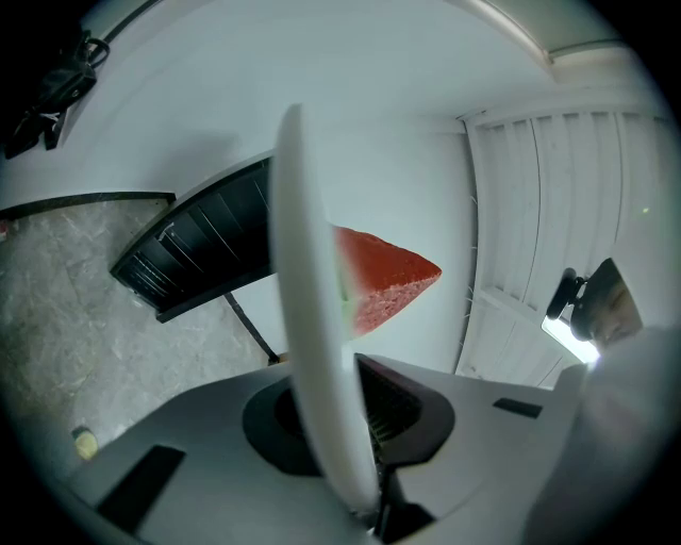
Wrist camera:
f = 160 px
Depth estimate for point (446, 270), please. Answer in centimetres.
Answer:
165.4 centimetres
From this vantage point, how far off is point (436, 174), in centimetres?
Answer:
124.4 centimetres
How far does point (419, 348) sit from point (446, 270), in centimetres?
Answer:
118.7 centimetres
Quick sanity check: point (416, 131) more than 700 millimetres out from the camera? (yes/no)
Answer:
yes
